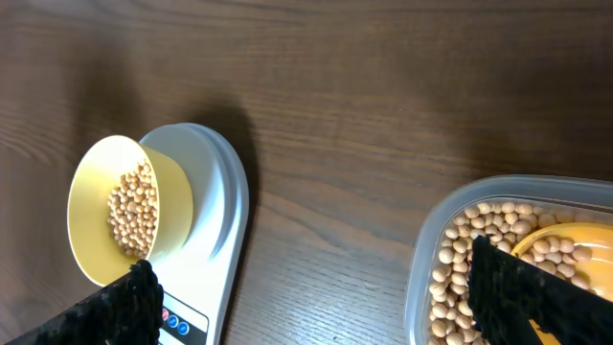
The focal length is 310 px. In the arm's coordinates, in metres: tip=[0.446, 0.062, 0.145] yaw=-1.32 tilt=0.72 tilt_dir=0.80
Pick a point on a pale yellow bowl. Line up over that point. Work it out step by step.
Pale yellow bowl: at (113, 156)
Spot straight below the gripper: (388, 249)
Offset right in the image ~ -0.218 m
Offset up in the image ~ 0.075 m
Image right, in the arm's axes = (cos(yaw), sin(yaw)) = (cos(-1.32), sin(-1.32)) = (0.248, -0.969)
Image up, in the arm's axes = (-sin(yaw), cos(yaw)) = (0.969, 0.248)
Move = offset right * image right + offset up * image up = -0.218 * (0.248, -0.969) + 0.075 * (0.969, 0.248) = (0.019, 0.230) m
New position = tip + move = (0.446, 0.062) + (0.019, 0.230) = (0.465, 0.292) m
Length of the move = sqrt(0.019**2 + 0.230**2) = 0.231 m
Lined up before moving (within 0.02 m)? 0.231 >= 0.02, so no
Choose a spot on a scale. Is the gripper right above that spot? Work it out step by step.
Scale: at (196, 271)
Spot straight below the gripper: (388, 249)
Offset right in the image ~ -0.165 m
Offset up in the image ~ -0.025 m
Image right, in the arm's axes = (cos(yaw), sin(yaw)) = (cos(-1.32), sin(-1.32)) = (0.248, -0.969)
Image up, in the arm's axes = (-sin(yaw), cos(yaw)) = (0.969, 0.248)
Move = offset right * image right + offset up * image up = -0.165 * (0.248, -0.969) + (-0.025) * (0.969, 0.248) = (-0.065, 0.154) m
New position = tip + move = (0.446, 0.062) + (-0.065, 0.154) = (0.381, 0.216) m
Length of the move = sqrt((-0.065)**2 + 0.154**2) = 0.167 m
Lined up (within 0.02 m)? 0.167 >= 0.02, so no
